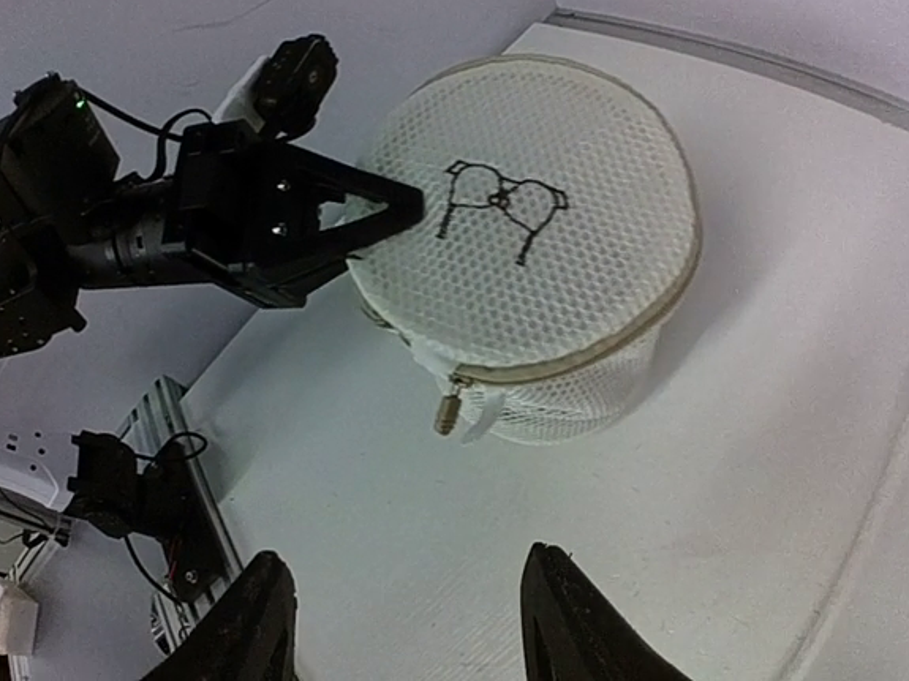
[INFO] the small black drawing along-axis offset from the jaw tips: 6.2 in
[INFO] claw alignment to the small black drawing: Right: 2.1 in and up: 1.1 in
